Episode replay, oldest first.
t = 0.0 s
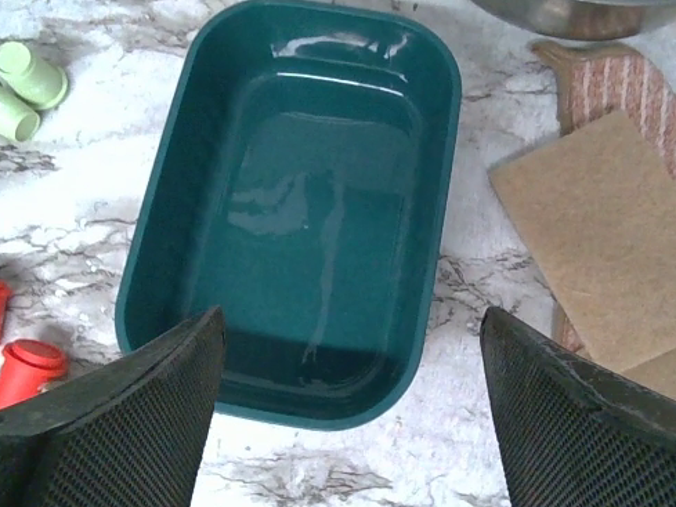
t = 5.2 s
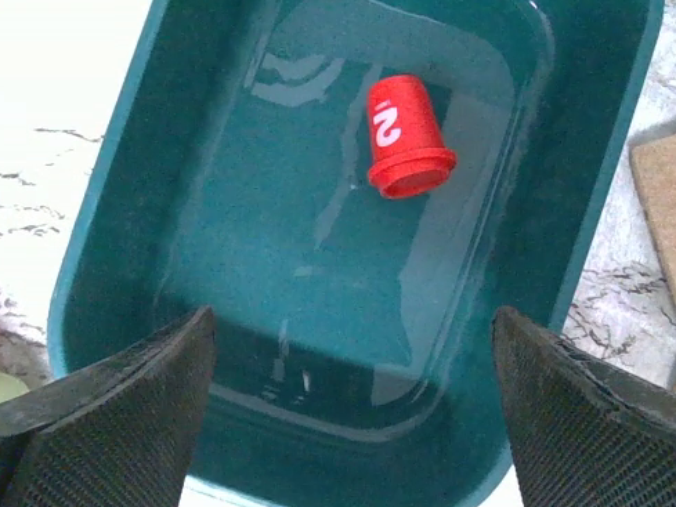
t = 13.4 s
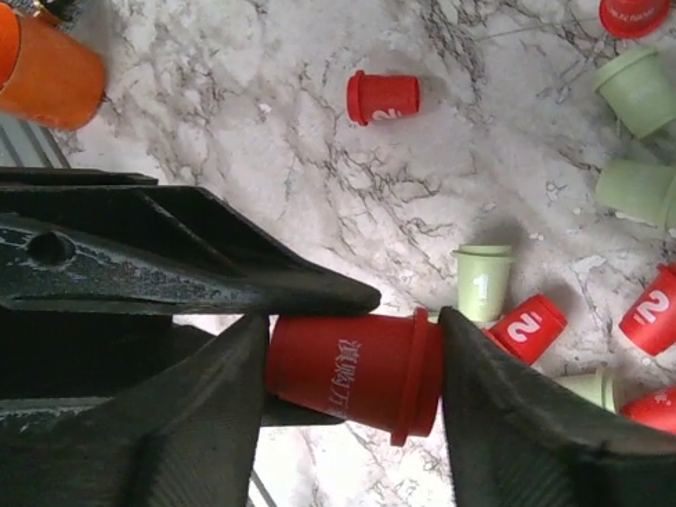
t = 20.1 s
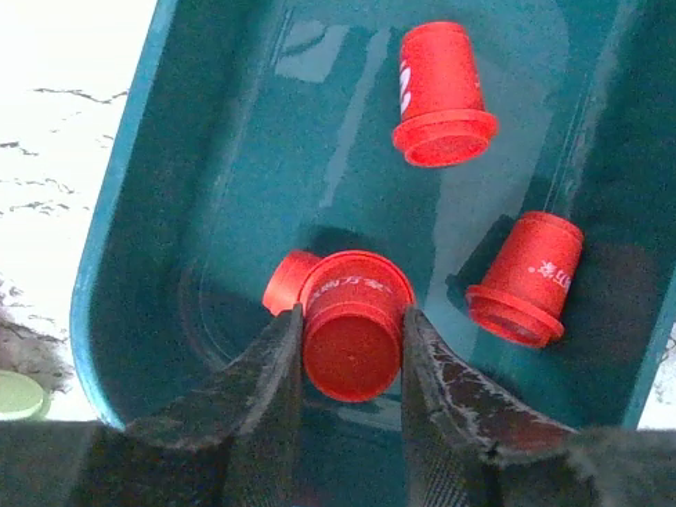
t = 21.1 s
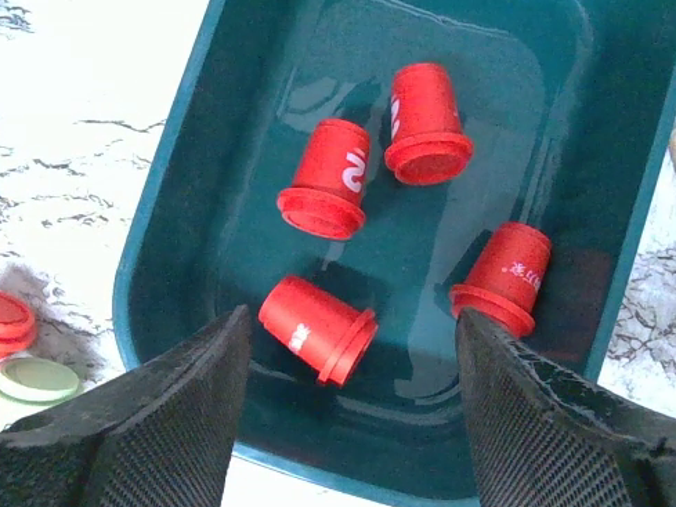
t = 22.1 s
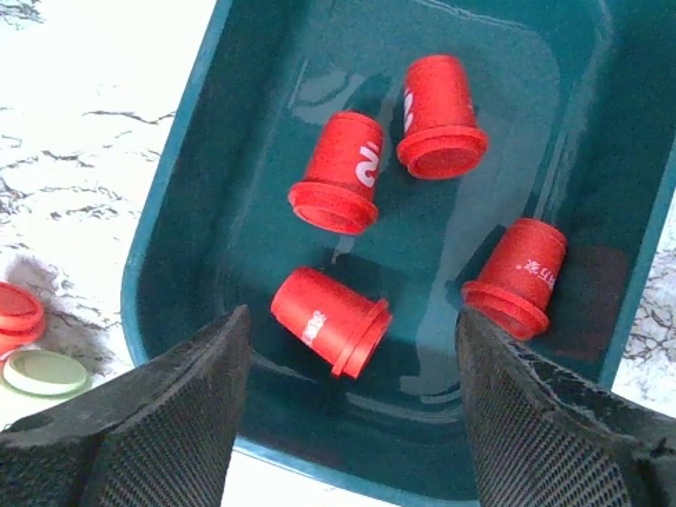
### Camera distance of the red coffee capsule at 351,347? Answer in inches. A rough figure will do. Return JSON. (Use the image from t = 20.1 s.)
{"result_in": 5}

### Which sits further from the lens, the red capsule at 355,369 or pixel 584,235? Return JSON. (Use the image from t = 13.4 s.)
{"result": "pixel 584,235"}

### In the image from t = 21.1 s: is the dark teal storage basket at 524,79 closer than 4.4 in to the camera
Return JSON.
{"result": false}

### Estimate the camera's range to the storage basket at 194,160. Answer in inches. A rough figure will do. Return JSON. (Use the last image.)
{"result_in": 8}

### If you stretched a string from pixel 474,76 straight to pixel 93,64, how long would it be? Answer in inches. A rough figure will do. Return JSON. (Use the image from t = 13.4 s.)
{"result_in": 14}

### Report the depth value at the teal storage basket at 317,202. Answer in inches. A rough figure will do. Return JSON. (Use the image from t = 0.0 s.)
{"result_in": 14}

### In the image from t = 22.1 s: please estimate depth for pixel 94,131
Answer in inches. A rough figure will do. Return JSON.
{"result_in": 10}

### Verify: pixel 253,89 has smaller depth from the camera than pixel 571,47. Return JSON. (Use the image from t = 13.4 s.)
{"result": false}

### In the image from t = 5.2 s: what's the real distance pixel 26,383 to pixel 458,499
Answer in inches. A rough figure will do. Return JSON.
{"result_in": 8}

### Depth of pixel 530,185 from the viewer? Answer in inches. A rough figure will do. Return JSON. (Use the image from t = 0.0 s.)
{"result_in": 14}

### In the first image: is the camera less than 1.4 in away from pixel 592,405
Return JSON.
{"result": false}

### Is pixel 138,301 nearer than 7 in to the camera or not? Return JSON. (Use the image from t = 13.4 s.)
{"result": true}

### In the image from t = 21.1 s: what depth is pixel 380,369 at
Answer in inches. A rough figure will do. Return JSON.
{"result_in": 9}

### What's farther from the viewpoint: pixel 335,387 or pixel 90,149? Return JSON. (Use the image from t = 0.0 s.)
{"result": "pixel 90,149"}

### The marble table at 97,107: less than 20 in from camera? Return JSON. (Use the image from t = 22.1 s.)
{"result": true}

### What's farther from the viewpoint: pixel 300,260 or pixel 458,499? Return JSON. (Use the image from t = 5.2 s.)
{"result": "pixel 300,260"}

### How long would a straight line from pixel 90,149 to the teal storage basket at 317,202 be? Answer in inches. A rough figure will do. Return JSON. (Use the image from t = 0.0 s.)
{"result_in": 6}

